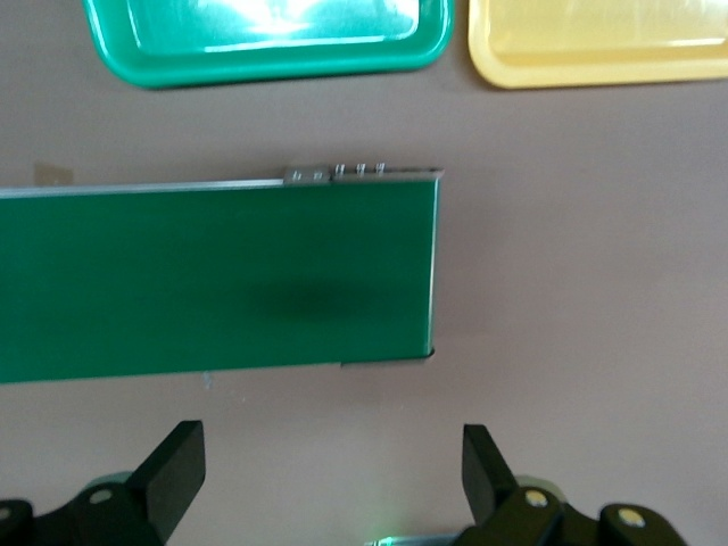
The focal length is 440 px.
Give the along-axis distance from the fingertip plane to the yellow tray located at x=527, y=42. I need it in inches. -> 8.2 inches from the fingertips.
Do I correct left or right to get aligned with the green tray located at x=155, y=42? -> It's left for the green tray located at x=155, y=42.
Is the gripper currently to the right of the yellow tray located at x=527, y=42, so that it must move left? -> No
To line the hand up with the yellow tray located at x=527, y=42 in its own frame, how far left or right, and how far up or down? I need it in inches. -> You'd move 5.5 inches right and 8.7 inches up.
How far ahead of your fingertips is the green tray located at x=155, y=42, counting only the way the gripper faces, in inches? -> 7.4 inches or so.
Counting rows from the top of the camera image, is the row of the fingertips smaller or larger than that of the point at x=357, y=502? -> The row number is smaller for the fingertips.
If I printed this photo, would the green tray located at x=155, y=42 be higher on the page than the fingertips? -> Yes.
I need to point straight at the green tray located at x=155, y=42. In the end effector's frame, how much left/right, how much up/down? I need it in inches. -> Go 5.7 inches left and 8.4 inches up.
